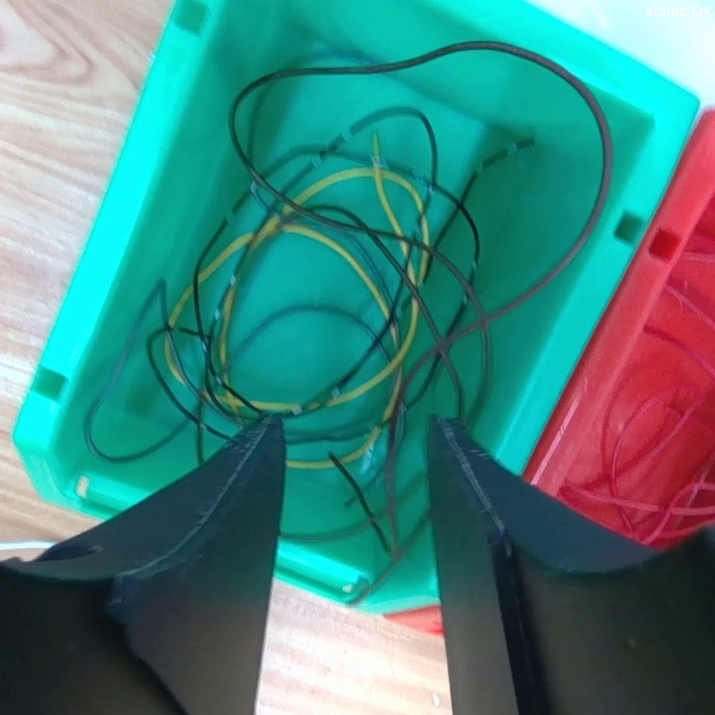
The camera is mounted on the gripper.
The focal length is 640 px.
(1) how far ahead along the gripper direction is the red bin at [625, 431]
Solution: 53 millimetres along the approach axis.
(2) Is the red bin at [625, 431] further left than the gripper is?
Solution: no
